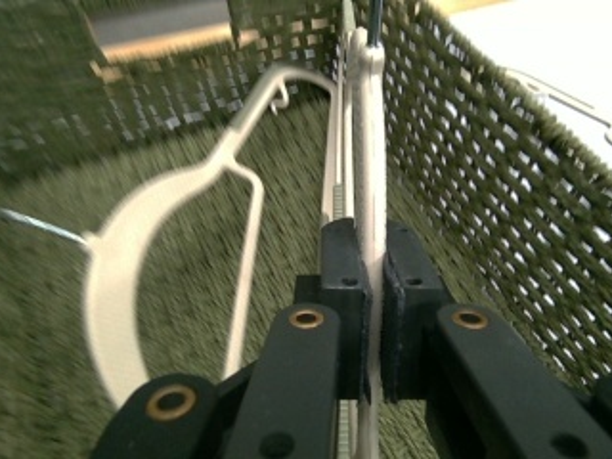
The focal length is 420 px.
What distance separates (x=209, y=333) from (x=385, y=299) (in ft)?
0.562

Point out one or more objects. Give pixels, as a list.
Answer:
- cream hanger (370, 144)

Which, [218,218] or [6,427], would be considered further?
[218,218]

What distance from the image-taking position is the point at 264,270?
25.7 cm

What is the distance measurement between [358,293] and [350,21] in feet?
0.875

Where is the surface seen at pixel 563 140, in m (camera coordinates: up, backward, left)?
(0.040, -0.179, -0.115)

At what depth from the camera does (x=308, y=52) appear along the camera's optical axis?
1.044 ft

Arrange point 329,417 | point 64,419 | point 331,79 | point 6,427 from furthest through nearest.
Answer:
point 331,79, point 64,419, point 6,427, point 329,417

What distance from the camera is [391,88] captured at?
0.279m

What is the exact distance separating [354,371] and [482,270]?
21.2 centimetres

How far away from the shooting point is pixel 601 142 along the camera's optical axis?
1.176ft

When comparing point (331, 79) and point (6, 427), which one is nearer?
point (6, 427)

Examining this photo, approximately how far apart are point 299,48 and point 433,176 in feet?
0.456

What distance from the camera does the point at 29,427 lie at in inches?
7.17

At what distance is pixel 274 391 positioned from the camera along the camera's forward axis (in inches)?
2.16

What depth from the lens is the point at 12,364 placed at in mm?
188

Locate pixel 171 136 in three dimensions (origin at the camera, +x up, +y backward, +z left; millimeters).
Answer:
(68, -308, 98)

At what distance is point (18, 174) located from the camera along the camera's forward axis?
0.278 meters
